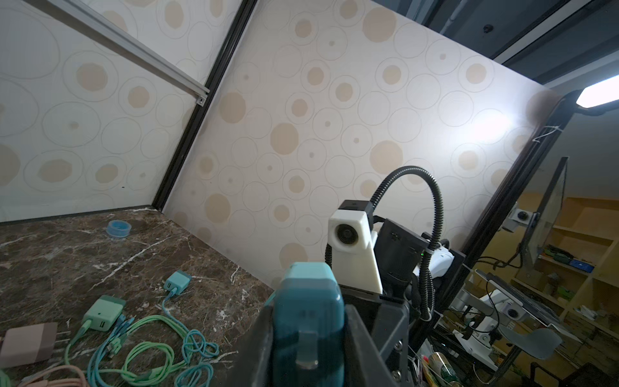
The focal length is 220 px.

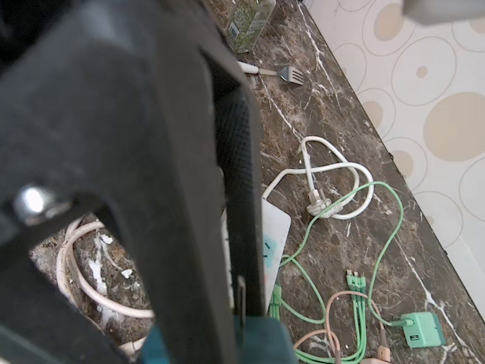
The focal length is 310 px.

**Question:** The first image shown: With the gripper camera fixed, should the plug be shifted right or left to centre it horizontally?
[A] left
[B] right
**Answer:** [B]

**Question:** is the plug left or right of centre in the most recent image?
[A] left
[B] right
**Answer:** [B]

